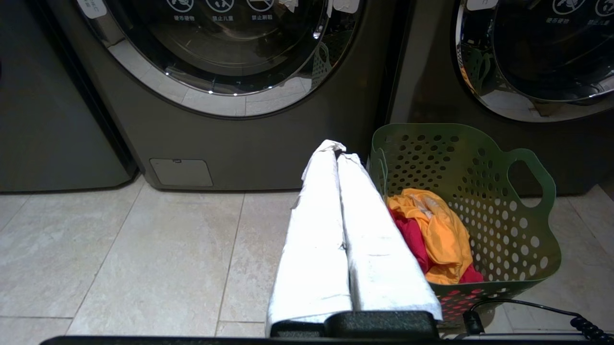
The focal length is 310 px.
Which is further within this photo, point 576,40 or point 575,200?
point 575,200

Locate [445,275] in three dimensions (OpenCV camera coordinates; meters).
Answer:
(0.288, 0.209, 0.643)

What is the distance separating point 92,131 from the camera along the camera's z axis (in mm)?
814

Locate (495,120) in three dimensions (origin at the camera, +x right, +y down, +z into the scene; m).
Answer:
(0.448, -0.129, 0.737)

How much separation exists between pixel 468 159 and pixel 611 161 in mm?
447

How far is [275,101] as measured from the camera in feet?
2.353

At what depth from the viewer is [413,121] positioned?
770mm

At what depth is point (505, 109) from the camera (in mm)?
695

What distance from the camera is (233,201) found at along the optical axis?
94.2 cm

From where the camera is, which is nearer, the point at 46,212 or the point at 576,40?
the point at 576,40

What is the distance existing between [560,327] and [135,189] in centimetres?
118.6

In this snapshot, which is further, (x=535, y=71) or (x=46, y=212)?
(x=46, y=212)

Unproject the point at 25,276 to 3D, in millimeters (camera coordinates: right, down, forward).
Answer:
(-703, 255, 775)

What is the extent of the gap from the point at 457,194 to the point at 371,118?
287mm

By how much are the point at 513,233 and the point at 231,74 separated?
650mm

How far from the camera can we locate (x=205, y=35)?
0.620 meters

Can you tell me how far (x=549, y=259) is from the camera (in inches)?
19.28

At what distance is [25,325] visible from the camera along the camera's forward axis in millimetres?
695

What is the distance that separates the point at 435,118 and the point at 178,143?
2.122 ft

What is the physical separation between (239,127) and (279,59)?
20.0 cm

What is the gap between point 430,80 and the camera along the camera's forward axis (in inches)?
27.04
